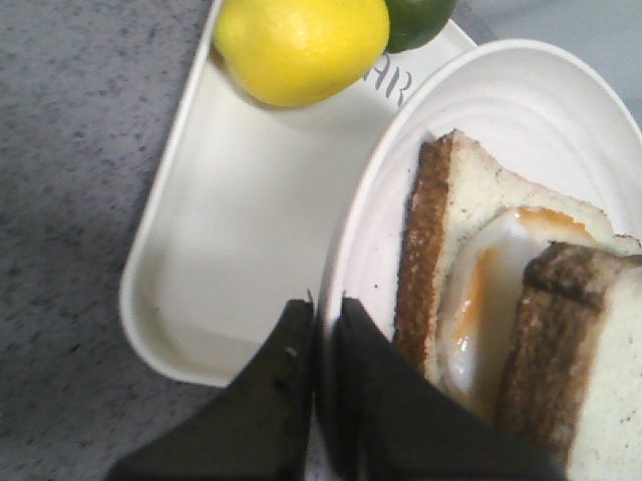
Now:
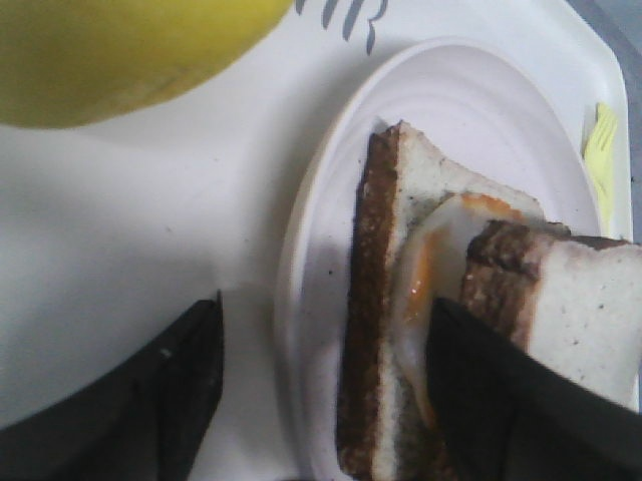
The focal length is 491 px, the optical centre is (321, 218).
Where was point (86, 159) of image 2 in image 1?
[269, 127]
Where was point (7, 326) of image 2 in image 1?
[236, 187]
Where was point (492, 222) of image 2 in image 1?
moved
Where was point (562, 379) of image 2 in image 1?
on the gripper
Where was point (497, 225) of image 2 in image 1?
moved
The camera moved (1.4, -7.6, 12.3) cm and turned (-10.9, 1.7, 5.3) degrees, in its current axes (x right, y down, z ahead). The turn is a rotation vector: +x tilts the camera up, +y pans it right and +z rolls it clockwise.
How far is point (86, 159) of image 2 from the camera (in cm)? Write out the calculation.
Same point in image 1: (269, 127)
Lens distortion: small
Corrected for the turn = (269, 127) rotated by (10.9, -1.7, -5.3) degrees = (238, 31)
Shift in x = 238 − 86 = 152 px
Pixels from centre = 238 − 321 = -83 px
Depth = (focal length × move right − pixels from centre × move ahead) / shift = (491 × 1.4 − (-83) × 12.3) / 152 = (687.4 − (-1020.9)) / 152 = 1708.3 / 152 = 11.2 cm
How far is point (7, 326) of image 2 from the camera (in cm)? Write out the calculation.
Same point in image 1: (236, 187)
Lens distortion: small
Corrected for the turn = (236, 187) rotated by (10.9, -1.7, -5.3) degrees = (211, 100)
Shift in y = 100 − 326 = -226 px
Pixels from centre = 100 − 218 = -118 px
Depth = (focal length × move down − pixels from centre × move ahead) / shift = (491 × (-7.6) − (-118) × 12.3) / (-226) = (-3731.6 − (-1451.4)) / (-226) = -2280.2 / (-226) = 10.1 cm
